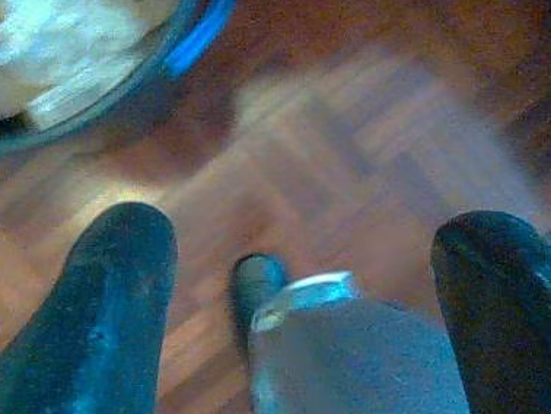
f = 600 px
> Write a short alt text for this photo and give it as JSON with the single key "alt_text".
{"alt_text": "Blurry view past dark gripper fingers to a patterned wooden floor, with part of a round container in the top left corner"}
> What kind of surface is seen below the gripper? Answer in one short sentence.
It is a brown wooden parquet floor.
> How far is the parquet floor at pixel <376, 146> from the spot at pixel <196, 115>? Reply in plain English.
Roughly 8.0 inches.
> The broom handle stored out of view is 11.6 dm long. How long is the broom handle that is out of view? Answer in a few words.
11.6 dm long
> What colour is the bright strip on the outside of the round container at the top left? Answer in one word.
Blue
> Along the camera's optical axis, how much farther is the spot at pixel <330, 239> than the spot at pixel <473, 255>? Reply in plain English.
Close to 22.0 inches.
